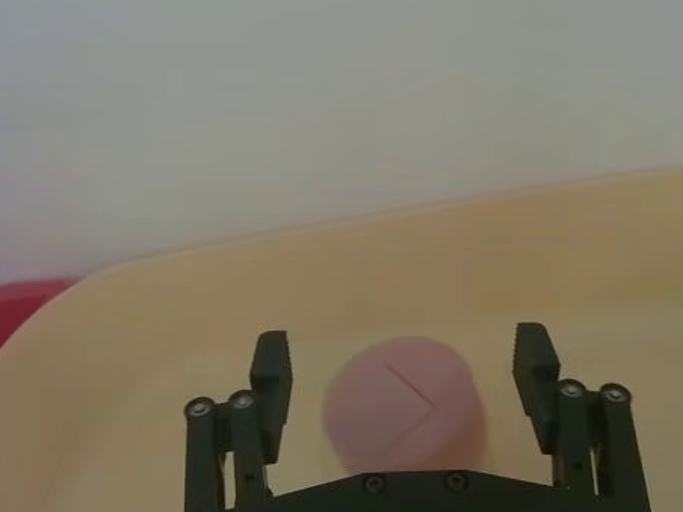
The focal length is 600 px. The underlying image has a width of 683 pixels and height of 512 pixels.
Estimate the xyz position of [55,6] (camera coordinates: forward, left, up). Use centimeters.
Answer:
(23.6, 11.2, 9.8)

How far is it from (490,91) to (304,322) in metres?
0.150

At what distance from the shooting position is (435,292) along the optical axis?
0.276 metres

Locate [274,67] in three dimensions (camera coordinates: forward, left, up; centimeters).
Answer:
(23.3, 2.6, 7.4)

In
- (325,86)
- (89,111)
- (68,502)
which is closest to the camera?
(325,86)

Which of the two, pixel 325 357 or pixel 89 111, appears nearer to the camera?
pixel 89 111

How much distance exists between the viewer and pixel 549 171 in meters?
0.240

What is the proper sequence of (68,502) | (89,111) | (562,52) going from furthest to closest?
(68,502)
(89,111)
(562,52)

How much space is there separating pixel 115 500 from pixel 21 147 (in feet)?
0.581

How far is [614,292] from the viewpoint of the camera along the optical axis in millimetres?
251

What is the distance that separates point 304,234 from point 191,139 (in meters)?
0.065

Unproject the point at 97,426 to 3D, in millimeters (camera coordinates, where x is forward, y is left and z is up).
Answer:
(328, 130, -91)

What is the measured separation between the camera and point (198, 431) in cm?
14.5

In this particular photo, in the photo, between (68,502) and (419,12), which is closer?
(419,12)

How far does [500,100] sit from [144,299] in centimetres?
21.0

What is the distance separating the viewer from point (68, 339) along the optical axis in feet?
1.048

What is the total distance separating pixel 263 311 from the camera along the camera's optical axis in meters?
0.310

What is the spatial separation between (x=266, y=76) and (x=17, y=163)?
0.146 m

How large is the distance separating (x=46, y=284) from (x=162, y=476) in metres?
0.129

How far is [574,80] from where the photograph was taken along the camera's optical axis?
212 millimetres

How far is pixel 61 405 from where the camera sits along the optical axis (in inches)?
12.37

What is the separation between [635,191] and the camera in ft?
0.726
